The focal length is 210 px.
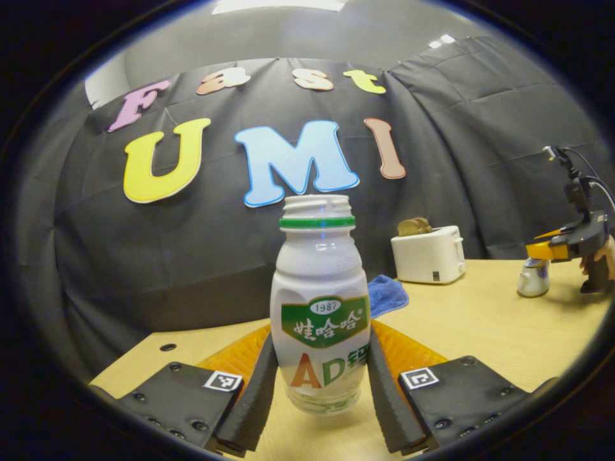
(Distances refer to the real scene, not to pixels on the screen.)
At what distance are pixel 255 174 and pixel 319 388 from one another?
61.0 cm

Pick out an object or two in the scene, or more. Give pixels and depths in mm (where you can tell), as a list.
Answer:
- worktop [483,320]: 249 mm
- capless water bottle [320,301]

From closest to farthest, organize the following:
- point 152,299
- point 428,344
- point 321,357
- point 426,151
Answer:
1. point 321,357
2. point 428,344
3. point 152,299
4. point 426,151

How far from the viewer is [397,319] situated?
0.411 metres

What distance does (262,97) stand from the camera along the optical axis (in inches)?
25.13

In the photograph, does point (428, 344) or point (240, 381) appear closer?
point (240, 381)

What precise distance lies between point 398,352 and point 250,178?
0.610m

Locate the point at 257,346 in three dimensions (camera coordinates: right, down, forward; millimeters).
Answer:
(-32, 79, 104)

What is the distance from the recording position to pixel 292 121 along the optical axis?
25.56 inches

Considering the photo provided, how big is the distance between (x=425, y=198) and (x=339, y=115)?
0.543 metres

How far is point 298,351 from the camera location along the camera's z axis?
3.67 inches

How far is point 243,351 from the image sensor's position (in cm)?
9.7

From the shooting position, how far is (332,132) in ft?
2.215

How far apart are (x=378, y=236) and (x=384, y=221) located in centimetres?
7.0

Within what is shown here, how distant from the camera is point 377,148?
733 millimetres

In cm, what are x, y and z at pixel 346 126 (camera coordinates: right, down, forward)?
(14.6, -46.2, 70.2)

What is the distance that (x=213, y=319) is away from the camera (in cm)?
56.0

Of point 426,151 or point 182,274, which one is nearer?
point 182,274
